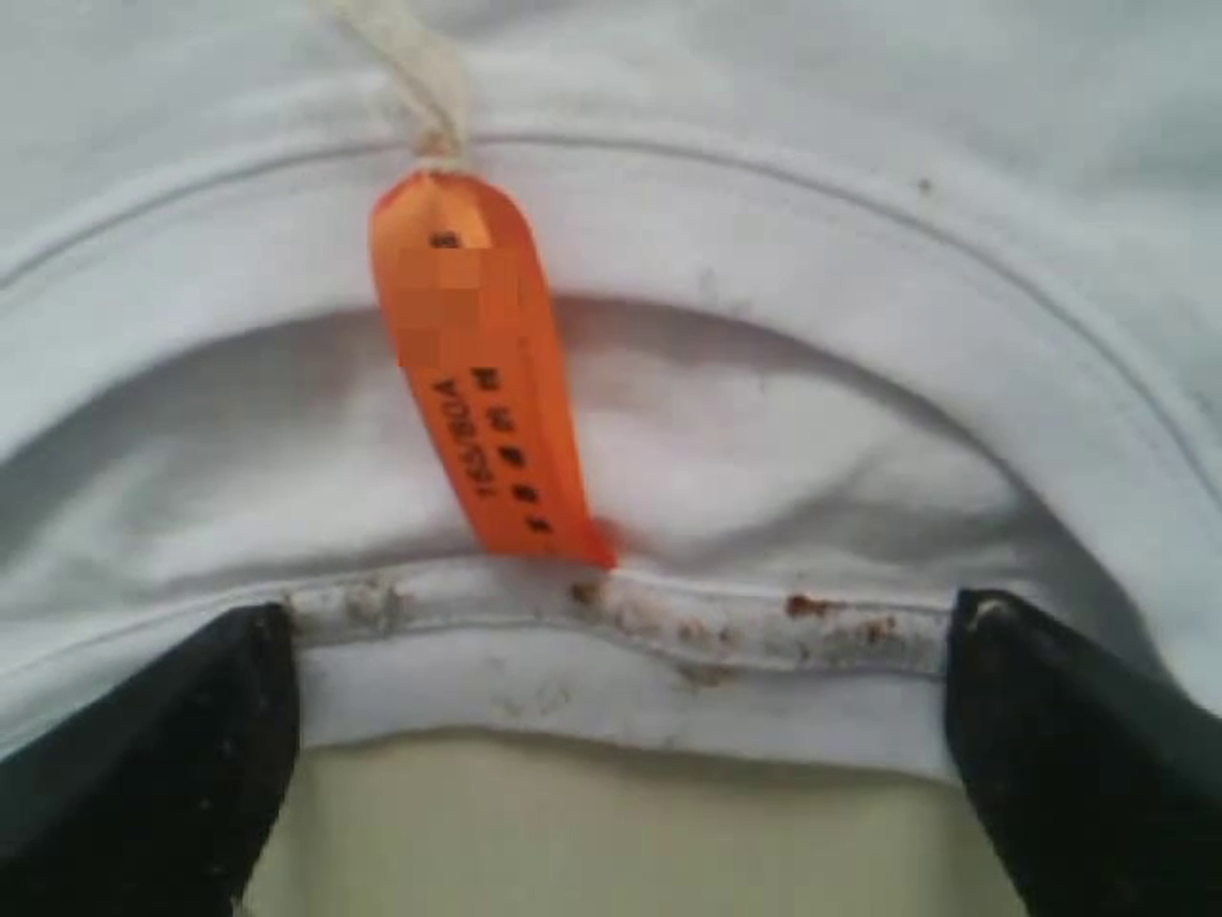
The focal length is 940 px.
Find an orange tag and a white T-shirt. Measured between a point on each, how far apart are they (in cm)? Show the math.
Orange tag: at (461, 281), depth ≈ 9.6 cm
White T-shirt: at (881, 253), depth ≈ 10.9 cm
Gap in the image plane ≈ 4.7 cm
Depth gap = 10.9 − 9.6 = 1.3 cm
Total distance = √(gap in the image plane² + depth gap²) = √(4.7² + 1.3²) = 4.9 cm
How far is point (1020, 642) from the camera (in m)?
0.10
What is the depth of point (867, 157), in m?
0.11
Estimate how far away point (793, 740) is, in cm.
12.7
